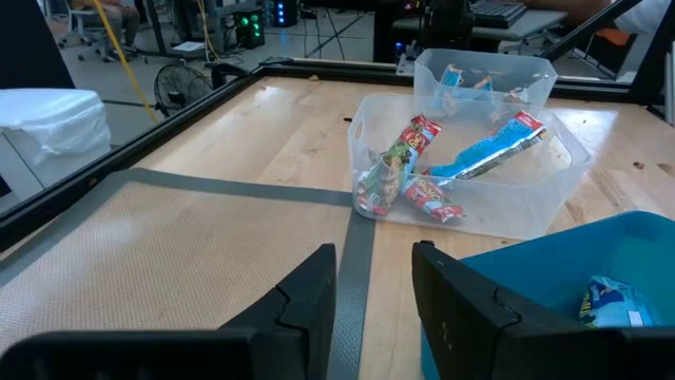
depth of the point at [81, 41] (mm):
3770
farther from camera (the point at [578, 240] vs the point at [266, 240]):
point at [266, 240]
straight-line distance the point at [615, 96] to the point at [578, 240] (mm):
578
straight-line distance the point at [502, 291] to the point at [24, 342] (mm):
74
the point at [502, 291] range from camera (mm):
69
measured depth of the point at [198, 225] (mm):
328
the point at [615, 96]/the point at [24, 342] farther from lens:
point at [615, 96]
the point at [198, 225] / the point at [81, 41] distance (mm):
4734
